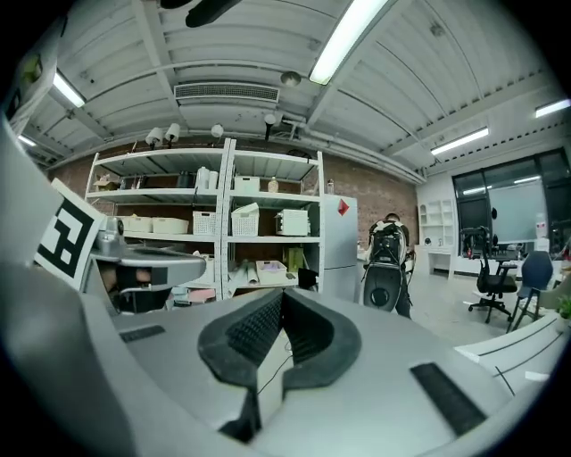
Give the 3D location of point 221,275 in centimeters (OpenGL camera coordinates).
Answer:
(-55.9, -47.0, -108.4)

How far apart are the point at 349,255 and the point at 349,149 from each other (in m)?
1.75

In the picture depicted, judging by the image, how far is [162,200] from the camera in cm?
132.8

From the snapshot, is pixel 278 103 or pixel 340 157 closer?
pixel 278 103

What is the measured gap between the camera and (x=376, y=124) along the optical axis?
1.72 meters

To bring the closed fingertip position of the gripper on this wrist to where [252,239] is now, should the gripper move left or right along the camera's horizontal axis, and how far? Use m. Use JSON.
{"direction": "left", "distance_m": 0.273}

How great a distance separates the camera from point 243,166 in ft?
4.89

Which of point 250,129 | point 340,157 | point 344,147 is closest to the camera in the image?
point 250,129

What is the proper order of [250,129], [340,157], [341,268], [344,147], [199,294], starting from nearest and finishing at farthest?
[199,294], [341,268], [250,129], [344,147], [340,157]

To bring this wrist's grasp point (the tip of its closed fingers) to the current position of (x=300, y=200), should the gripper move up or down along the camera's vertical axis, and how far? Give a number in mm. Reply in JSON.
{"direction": "up", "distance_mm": 273}

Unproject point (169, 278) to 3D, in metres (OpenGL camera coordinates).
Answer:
(-0.120, -0.059, -0.110)

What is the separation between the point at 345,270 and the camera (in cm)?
145.3

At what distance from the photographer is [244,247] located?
1.78 metres

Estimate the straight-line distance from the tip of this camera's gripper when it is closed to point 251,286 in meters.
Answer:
1.14

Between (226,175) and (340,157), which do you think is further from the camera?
(340,157)

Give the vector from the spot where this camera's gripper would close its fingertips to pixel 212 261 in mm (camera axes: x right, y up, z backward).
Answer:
(-618, -284, -959)

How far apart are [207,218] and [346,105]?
2303mm

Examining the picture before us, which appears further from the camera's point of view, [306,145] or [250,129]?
[306,145]

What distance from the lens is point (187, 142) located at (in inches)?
63.88

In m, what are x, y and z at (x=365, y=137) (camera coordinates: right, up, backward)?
(1.519, 1.613, -2.079)

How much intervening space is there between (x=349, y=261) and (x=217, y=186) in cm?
164.8

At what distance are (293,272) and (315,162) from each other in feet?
4.04

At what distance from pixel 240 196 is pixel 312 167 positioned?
885 mm

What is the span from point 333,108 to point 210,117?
5.675ft

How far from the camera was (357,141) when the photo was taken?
2245 mm

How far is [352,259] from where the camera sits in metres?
1.48

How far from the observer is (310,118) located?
1.58 m
